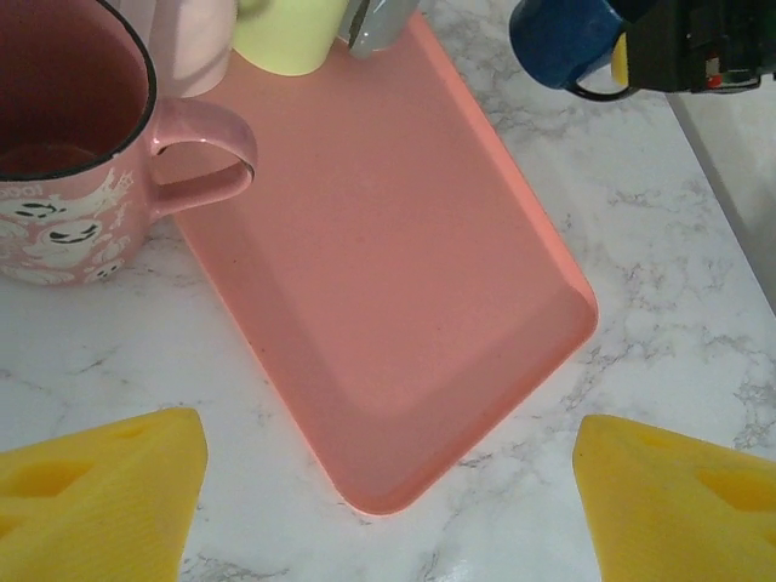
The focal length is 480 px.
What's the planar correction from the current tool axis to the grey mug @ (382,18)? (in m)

To center the grey mug @ (382,18) on the tool axis, the gripper moves 0.010 m to the left and 0.075 m up.

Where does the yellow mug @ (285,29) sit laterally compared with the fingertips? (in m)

Roughly 0.071 m to the left.

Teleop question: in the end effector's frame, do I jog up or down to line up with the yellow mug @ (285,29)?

You'd move up.

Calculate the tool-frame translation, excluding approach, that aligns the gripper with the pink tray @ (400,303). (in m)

You'd move 0.005 m to the right and 0.097 m down.

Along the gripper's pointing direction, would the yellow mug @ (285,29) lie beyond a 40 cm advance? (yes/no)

No.

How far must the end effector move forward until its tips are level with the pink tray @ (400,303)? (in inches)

Roughly 8.3 in ahead of the tips.

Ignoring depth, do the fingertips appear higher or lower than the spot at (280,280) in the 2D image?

In the 2D image, the fingertips appear lower than the spot at (280,280).

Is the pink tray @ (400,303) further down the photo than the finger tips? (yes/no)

No.

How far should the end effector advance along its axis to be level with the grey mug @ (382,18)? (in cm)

33.0 cm or so.

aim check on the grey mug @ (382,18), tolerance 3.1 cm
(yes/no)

No.

